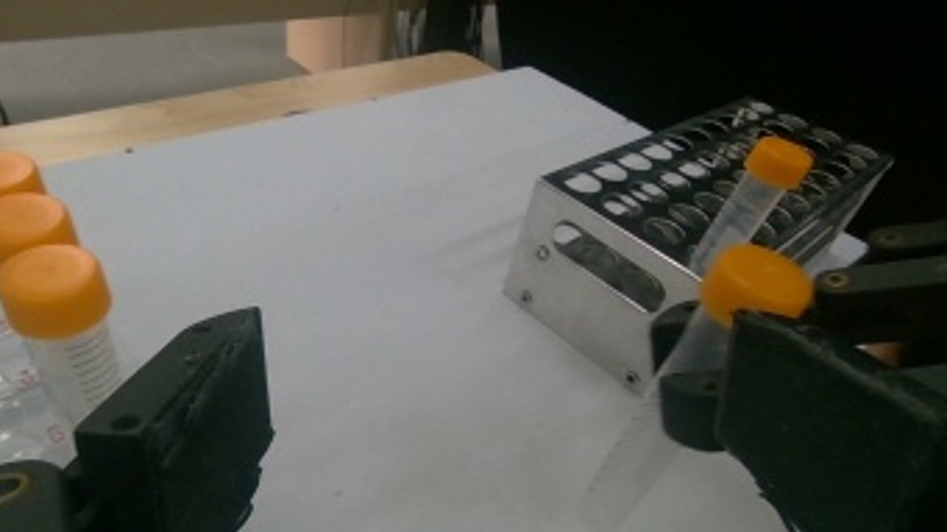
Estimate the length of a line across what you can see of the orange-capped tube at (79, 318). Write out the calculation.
True size ≈ 2.0 cm
Opposite edges: (29, 347), (109, 302)
Apparent size = √((109 − 29)² + (347 − 302)²) = 92 px
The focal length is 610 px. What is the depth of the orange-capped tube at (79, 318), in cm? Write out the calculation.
Depth = focal length × true size ÷ apparent size = 610 × 2.0 ÷ 92 = 13.3 cm
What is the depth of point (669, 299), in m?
0.267
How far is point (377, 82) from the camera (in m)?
0.575
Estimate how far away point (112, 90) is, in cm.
187.8
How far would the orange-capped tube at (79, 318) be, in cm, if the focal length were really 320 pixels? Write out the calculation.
Depth = focal length × true size ÷ apparent size = 320 × 2.0 ÷ 92 = 7.0 cm
